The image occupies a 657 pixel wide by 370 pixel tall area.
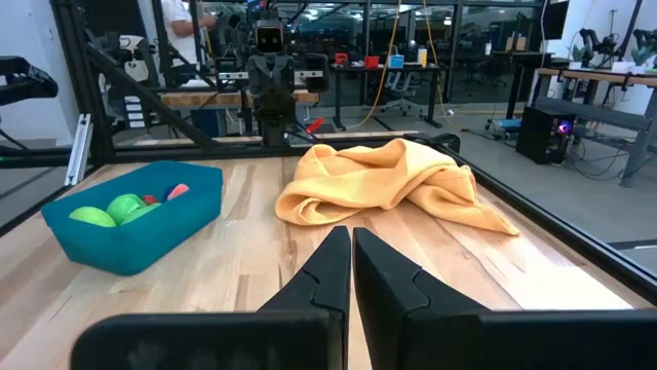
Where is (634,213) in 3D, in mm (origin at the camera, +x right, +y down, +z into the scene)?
(2159, 208, 2314)

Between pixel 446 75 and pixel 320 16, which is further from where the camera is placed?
pixel 446 75

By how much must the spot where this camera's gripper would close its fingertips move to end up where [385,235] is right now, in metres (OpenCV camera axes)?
(0.067, 0.050, 0.332)

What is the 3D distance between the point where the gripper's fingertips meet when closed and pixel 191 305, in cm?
27.5

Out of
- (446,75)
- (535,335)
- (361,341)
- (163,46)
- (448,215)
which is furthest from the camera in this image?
(446,75)

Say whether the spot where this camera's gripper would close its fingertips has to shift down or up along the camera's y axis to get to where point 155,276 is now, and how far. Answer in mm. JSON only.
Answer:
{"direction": "down", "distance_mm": 84}

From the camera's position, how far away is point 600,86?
3.47 meters

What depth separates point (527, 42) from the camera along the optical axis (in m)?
3.83

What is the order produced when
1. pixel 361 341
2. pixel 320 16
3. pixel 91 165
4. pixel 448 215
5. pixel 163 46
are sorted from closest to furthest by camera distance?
pixel 361 341 → pixel 448 215 → pixel 91 165 → pixel 163 46 → pixel 320 16

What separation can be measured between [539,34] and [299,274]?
4.65m

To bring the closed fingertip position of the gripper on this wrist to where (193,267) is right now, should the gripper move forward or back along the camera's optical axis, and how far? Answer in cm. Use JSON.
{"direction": "forward", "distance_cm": 27.0}

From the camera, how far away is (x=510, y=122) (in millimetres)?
4035

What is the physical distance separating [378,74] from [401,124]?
2.624 feet

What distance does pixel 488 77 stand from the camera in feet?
16.41

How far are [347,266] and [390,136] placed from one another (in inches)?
30.93

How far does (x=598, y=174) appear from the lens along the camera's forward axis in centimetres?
296.4

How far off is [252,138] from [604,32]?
13.947 ft

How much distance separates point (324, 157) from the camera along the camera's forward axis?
0.64 metres

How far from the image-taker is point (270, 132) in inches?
28.90

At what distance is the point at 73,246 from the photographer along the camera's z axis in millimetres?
367

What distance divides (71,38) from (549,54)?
414.6 cm

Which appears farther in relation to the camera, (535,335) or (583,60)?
(583,60)

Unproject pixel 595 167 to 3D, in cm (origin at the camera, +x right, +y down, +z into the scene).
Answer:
(255.8, -15.8, 313.7)

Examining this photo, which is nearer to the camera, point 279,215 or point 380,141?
point 279,215

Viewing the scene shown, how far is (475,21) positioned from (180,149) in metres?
4.97

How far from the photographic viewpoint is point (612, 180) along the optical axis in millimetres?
2842

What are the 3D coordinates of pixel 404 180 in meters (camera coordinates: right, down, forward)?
(0.114, -0.005, 0.487)
